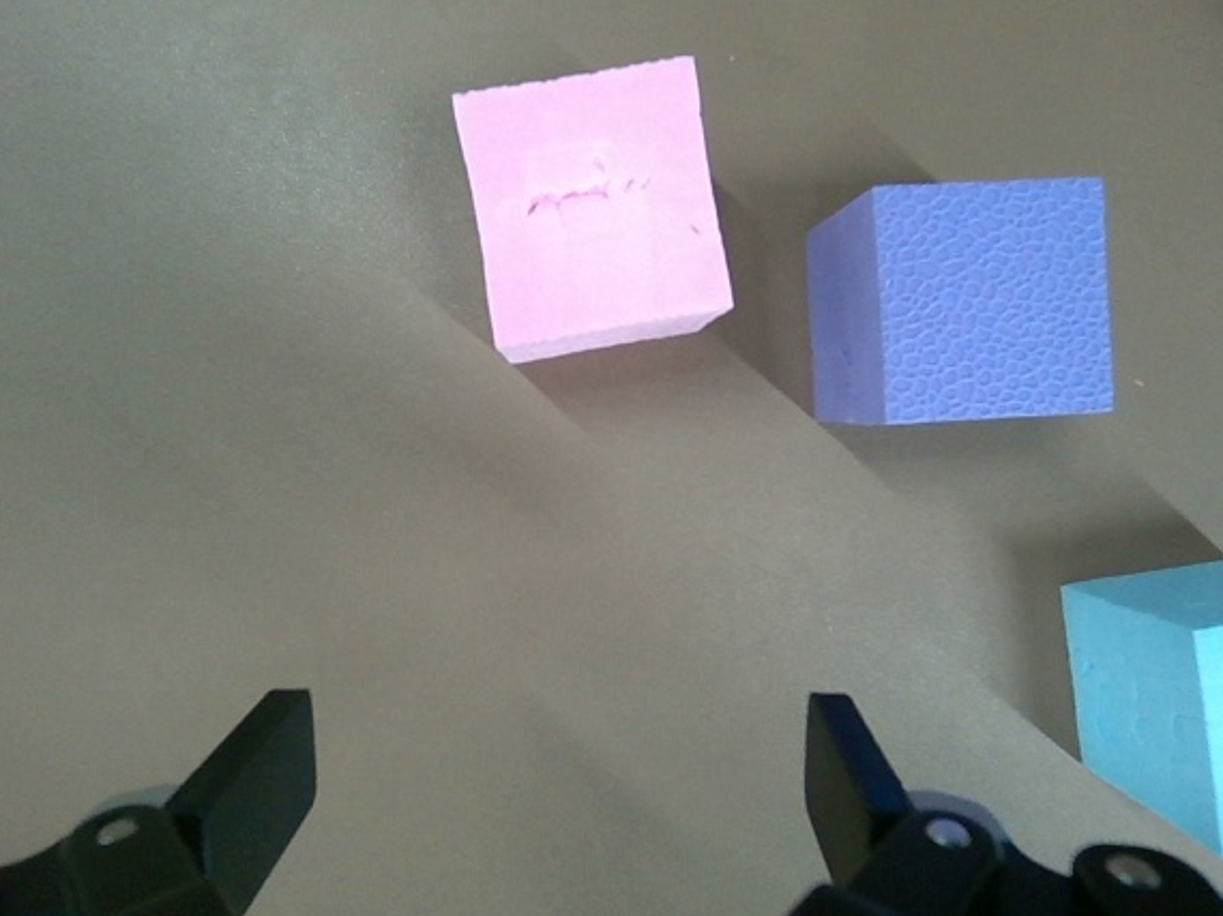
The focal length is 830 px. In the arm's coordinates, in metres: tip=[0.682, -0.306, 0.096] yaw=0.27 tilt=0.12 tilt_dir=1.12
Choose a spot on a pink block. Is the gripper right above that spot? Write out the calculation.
Pink block: at (601, 249)
Spot straight below the gripper: (556, 621)
Gap right in the picture ≈ 0.013 m
Gap up in the picture ≈ 0.104 m
Picture right, in the arm's axes = (cos(yaw), sin(yaw)) = (cos(0.27), sin(0.27)) = (0.964, 0.267)
Picture up, in the arm's axes = (-sin(yaw), cos(yaw)) = (-0.267, 0.964)
Move = gap right × picture right + gap up × picture up = 0.013 × (0.964, 0.267) + 0.104 × (-0.267, 0.964) = (-0.015, 0.104) m
Target = tip + move = (0.682, -0.306) + (-0.015, 0.104) = (0.667, -0.202) m
Distance to move = √((-0.015)² + 0.104²) = 0.105 m
Lined up (within 0.02 m)? 0.105 ≥ 0.02, so no
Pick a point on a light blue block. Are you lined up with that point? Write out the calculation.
Light blue block: at (1179, 653)
Spot straight below the gripper: (556, 621)
Gap right in the picture ≈ 0.167 m
Gap up in the picture ≈ -0.003 m
Picture right, in the arm's axes = (cos(yaw), sin(yaw)) = (cos(0.27), sin(0.27)) = (0.964, 0.267)
Picture up, in the arm's axes = (-sin(yaw), cos(yaw)) = (-0.267, 0.964)
Move = gap right × picture right + gap up × picture up = 0.167 × (0.964, 0.267) + (-0.003) × (-0.267, 0.964) = (0.162, 0.042) m
Target = tip + move = (0.682, -0.306) + (0.162, 0.042) = (0.844, -0.264) m
Distance to move = √(0.162² + 0.042²) = 0.167 m
Lined up (within 0.02 m)? 0.167 ≥ 0.02, so no
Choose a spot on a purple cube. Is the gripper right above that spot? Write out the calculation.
Purple cube: at (960, 307)
Spot straight below the gripper: (556, 621)
Gap right in the picture ≈ 0.103 m
Gap up in the picture ≈ 0.090 m
Picture right, in the arm's axes = (cos(yaw), sin(yaw)) = (cos(0.27), sin(0.27)) = (0.964, 0.267)
Picture up, in the arm's axes = (-sin(yaw), cos(yaw)) = (-0.267, 0.964)
Move = gap right × picture right + gap up × picture up = 0.103 × (0.964, 0.267) + 0.090 × (-0.267, 0.964) = (0.075, 0.114) m
Target = tip + move = (0.682, -0.306) + (0.075, 0.114) = (0.757, -0.192) m
Distance to move = √(0.075² + 0.114²) = 0.136 m
Lined up (within 0.02 m)? 0.136 ≥ 0.02, so no
